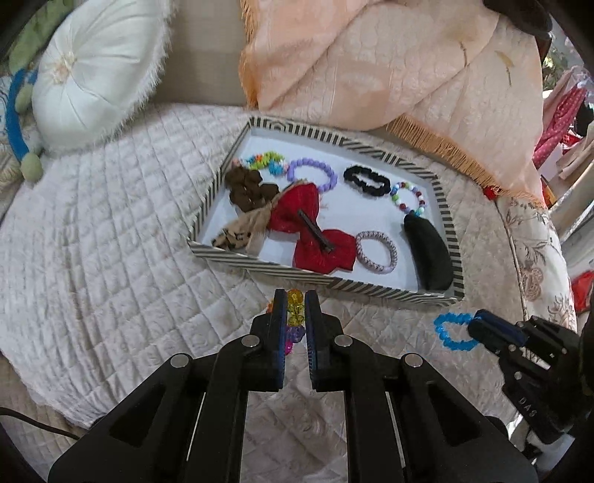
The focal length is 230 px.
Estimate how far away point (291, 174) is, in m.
0.298
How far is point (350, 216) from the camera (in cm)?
29.1
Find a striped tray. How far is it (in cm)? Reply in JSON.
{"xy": [263, 135], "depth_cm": 33.2}
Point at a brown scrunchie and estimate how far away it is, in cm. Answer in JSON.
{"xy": [250, 195], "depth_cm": 26.0}
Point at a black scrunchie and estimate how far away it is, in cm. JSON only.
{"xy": [351, 173], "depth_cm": 32.2}
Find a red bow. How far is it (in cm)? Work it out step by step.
Pixel: (322, 252)
Endpoints: (282, 195), (336, 268)
Size in the image = sqrt((336 - 282)^2 + (268 - 195)^2) = 91 px
Real size ≈ 9.5 cm
Depth = focal length * real size / size in the image = 230 * 9.5 / 91 = 24.0 cm
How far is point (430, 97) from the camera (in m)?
0.302
